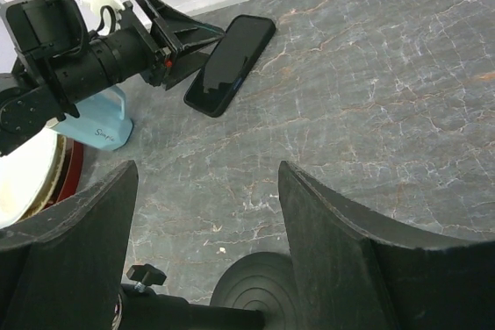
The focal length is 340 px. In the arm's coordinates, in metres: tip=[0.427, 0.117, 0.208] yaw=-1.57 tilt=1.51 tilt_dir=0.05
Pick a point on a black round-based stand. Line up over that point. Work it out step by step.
Black round-based stand: at (260, 283)
Going straight down, the gripper lands at: (342, 261)
Gap right in the image ≈ -0.069 m
Gap up in the image ≈ -0.012 m
Image right, in the arm's axes = (cos(yaw), sin(yaw)) = (cos(-1.57), sin(-1.57)) = (0.001, -1.000)
Image up, in the arm's axes = (-sin(yaw), cos(yaw)) = (1.000, 0.001)
Move = gap right × image right + gap up × image up = -0.069 × (0.001, -1.000) + (-0.012) × (1.000, 0.001) = (-0.012, 0.069) m
Target = tip + move = (0.427, 0.117) + (-0.012, 0.069) = (0.415, 0.186) m
Length of the move = √((-0.012)² + 0.069²) = 0.070 m
Lined up before moving (within 0.02 m)? 0.070 ≥ 0.02, so no
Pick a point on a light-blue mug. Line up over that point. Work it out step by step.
Light-blue mug: at (104, 125)
Going straight down, the gripper lands at: (342, 261)
Gap right in the image ≈ -0.274 m
Gap up in the image ≈ 0.210 m
Image right, in the arm's axes = (cos(yaw), sin(yaw)) = (cos(-1.57), sin(-1.57)) = (0.001, -1.000)
Image up, in the arm's axes = (-sin(yaw), cos(yaw)) = (1.000, 0.001)
Move = gap right × image right + gap up × image up = -0.274 × (0.001, -1.000) + 0.210 × (1.000, 0.001) = (0.210, 0.274) m
Target = tip + move = (0.427, 0.117) + (0.210, 0.274) = (0.637, 0.391) m
Length of the move = √(0.210² + 0.274²) = 0.345 m
Lined up before moving (within 0.02 m)? 0.345 ≥ 0.02, so no
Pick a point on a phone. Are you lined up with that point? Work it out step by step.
Phone: at (217, 83)
Going straight down, the gripper lands at: (342, 261)
Gap right in the image ≈ -0.109 m
Gap up in the image ≈ 0.237 m
Image right, in the arm's axes = (cos(yaw), sin(yaw)) = (cos(-1.57), sin(-1.57)) = (0.001, -1.000)
Image up, in the arm's axes = (-sin(yaw), cos(yaw)) = (1.000, 0.001)
Move = gap right × image right + gap up × image up = -0.109 × (0.001, -1.000) + 0.237 × (1.000, 0.001) = (0.237, 0.109) m
Target = tip + move = (0.427, 0.117) + (0.237, 0.109) = (0.664, 0.226) m
Length of the move = √(0.237² + 0.109²) = 0.261 m
Lined up (within 0.02 m)? 0.261 ≥ 0.02, so no
